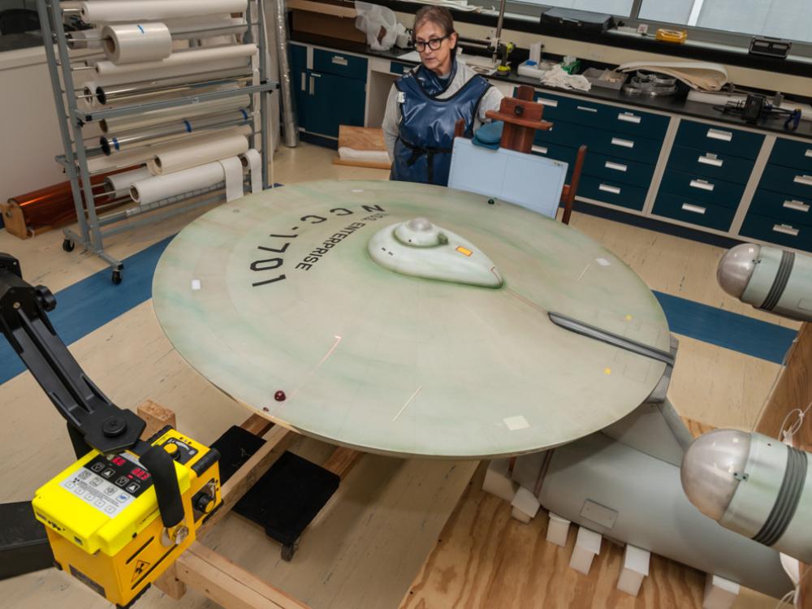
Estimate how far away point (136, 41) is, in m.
2.816
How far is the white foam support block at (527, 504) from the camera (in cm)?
160.7
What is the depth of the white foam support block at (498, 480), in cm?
166.6
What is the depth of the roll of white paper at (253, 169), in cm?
379.9
